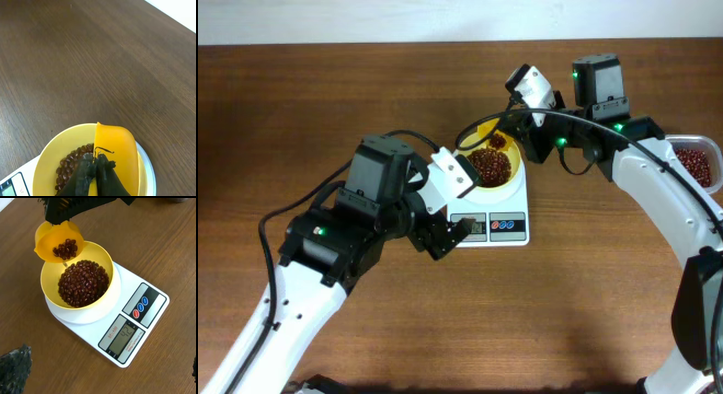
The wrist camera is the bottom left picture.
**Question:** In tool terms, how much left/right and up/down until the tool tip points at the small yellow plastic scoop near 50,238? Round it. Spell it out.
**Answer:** left by three inches, up by two inches

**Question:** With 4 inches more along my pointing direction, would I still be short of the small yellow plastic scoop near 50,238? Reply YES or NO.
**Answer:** YES

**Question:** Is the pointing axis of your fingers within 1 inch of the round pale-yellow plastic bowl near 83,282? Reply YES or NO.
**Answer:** NO

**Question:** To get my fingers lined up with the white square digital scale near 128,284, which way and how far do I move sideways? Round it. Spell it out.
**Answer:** right by one inch

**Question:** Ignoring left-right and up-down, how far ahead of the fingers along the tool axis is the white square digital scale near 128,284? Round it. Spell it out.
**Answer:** nine inches

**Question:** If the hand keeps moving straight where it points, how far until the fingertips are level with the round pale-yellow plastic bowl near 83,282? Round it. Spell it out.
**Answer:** nine inches

